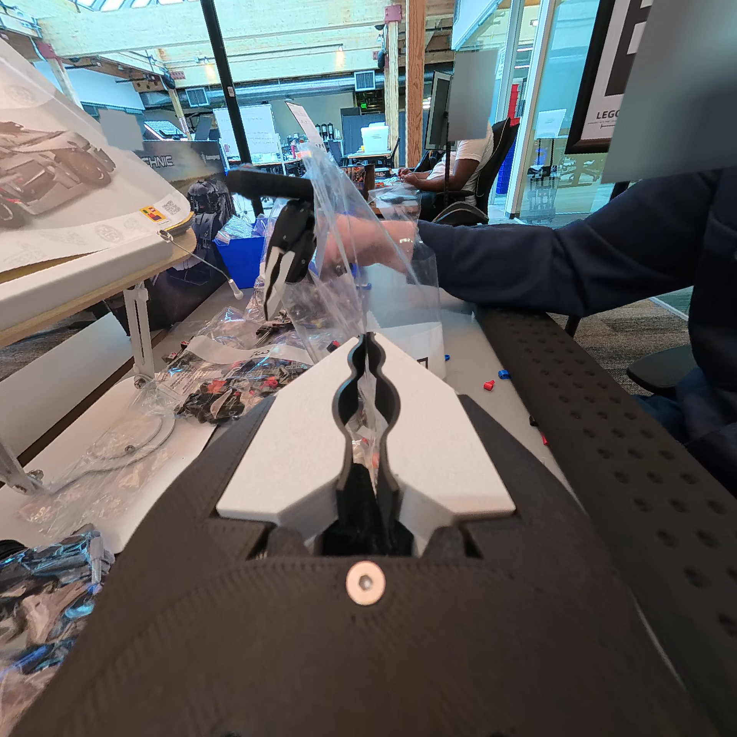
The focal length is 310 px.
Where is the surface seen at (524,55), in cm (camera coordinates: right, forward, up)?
(205.4, 406.0, 410.6)

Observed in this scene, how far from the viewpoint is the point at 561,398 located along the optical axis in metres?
0.302

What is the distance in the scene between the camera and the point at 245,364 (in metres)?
0.400

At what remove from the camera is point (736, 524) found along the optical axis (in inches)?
7.80

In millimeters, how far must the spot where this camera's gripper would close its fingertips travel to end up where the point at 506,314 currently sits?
353

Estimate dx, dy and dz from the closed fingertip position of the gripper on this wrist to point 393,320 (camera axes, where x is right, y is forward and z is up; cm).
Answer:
(2.0, 10.5, 2.4)

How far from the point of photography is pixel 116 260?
23.9 centimetres

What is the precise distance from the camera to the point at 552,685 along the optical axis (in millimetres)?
40

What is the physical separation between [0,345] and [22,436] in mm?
234

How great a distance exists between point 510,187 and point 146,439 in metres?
4.711

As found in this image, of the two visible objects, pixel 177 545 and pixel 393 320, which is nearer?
pixel 177 545

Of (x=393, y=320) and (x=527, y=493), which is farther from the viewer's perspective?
(x=393, y=320)

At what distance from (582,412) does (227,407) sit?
0.348 meters

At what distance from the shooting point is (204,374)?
38.9cm

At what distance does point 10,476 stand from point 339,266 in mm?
306

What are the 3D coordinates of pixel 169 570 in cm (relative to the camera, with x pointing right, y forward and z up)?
(-3.5, 5.4, -3.5)

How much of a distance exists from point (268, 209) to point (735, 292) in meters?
1.080

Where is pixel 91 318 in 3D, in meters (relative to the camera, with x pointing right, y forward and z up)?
(-2.080, 2.319, 0.376)

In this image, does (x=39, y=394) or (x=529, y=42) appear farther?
(x=529, y=42)

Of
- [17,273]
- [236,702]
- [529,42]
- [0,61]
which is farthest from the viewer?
[529,42]

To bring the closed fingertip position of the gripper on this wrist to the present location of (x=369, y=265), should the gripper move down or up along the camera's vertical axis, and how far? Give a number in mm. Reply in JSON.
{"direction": "up", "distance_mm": 63}

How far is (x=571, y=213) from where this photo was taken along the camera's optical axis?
3.998m

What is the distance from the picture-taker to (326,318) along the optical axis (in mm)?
431

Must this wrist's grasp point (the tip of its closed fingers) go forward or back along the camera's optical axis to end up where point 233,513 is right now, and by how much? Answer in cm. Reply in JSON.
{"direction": "back", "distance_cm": 8.8}

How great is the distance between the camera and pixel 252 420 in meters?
0.086

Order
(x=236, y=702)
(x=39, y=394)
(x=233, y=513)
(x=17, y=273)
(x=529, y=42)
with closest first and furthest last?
(x=236, y=702) < (x=233, y=513) < (x=17, y=273) < (x=39, y=394) < (x=529, y=42)

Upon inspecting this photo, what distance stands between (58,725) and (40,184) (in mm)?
346
